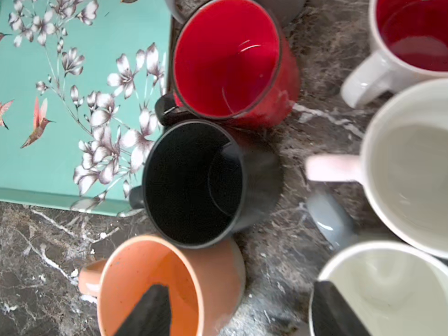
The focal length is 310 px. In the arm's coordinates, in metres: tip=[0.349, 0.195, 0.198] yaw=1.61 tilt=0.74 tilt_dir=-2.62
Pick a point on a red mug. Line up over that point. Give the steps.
Red mug: pixel (233, 64)
Spot straight below the gripper: (323, 223)
Error right in the image ≈ -0.076 m
Error up in the image ≈ 0.137 m
Image right, in the arm's axes = (cos(yaw), sin(yaw)) = (cos(1.61), sin(1.61)) = (-0.039, 0.999)
Image up, in the arm's axes = (-sin(yaw), cos(yaw)) = (-0.999, -0.039)
Move = error right × image right + error up × image up = -0.076 × (-0.039, 0.999) + 0.137 × (-0.999, -0.039) = (-0.134, -0.081) m
Goal = tip + move = (0.349, 0.195) + (-0.134, -0.081) = (0.215, 0.114) m
Length of the move = √((-0.134)² + (-0.081)²) = 0.157 m
Lined up to begin with (within 0.02 m)? 0.157 ≥ 0.02, so no
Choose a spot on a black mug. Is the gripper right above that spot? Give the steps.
Black mug: pixel (209, 190)
Spot straight below the gripper: (323, 223)
Error right in the image ≈ -0.106 m
Error up in the image ≈ 0.025 m
Image right, in the arm's axes = (cos(yaw), sin(yaw)) = (cos(1.61), sin(1.61)) = (-0.039, 0.999)
Image up, in the arm's axes = (-sin(yaw), cos(yaw)) = (-0.999, -0.039)
Move = error right × image right + error up × image up = -0.106 × (-0.039, 0.999) + 0.025 × (-0.999, -0.039) = (-0.021, -0.107) m
Goal = tip + move = (0.349, 0.195) + (-0.021, -0.107) = (0.328, 0.088) m
Length of the move = √((-0.021)² + (-0.107)²) = 0.109 m
Lined up (within 0.02 m)? 0.109 ≥ 0.02, so no
